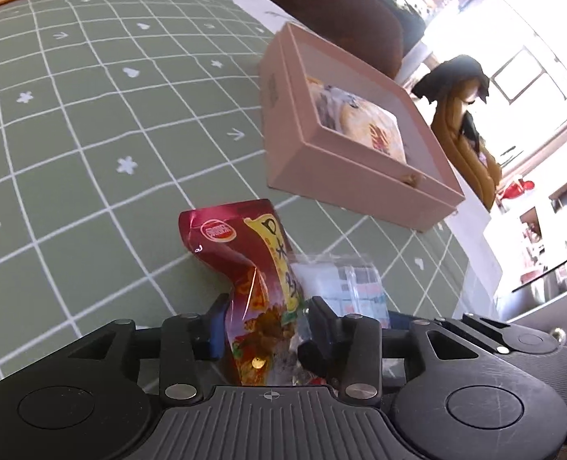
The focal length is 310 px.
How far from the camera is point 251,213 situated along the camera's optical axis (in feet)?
0.453

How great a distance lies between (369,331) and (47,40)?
1.142 feet

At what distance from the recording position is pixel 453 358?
2.99 inches

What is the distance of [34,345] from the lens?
0.102 m

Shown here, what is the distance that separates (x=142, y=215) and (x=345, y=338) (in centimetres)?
13.6

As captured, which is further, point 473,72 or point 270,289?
point 473,72

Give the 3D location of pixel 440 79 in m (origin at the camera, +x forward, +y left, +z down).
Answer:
(1.632, -1.036, -0.980)

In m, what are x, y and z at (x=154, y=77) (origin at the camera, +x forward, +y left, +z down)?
(0.232, 0.114, -0.137)

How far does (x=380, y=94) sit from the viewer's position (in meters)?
0.378

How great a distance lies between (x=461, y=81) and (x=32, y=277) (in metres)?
2.127

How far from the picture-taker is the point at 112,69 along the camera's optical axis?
210 mm

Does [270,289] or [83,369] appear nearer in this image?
[83,369]

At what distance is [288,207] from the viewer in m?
0.234

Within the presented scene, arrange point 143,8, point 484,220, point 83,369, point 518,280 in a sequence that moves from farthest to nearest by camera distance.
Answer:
1. point 518,280
2. point 484,220
3. point 143,8
4. point 83,369

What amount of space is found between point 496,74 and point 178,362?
5.130 metres

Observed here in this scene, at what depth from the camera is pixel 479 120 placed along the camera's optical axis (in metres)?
3.402

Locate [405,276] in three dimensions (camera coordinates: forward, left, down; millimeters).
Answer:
(269, -116, 44)

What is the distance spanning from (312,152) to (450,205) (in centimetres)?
17.3

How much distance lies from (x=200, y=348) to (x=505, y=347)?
0.162 meters

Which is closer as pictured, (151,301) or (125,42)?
(151,301)

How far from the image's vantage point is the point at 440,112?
1713 millimetres

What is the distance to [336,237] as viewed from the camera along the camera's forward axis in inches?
9.64

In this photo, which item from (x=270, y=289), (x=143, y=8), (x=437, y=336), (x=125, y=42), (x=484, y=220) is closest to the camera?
(x=437, y=336)
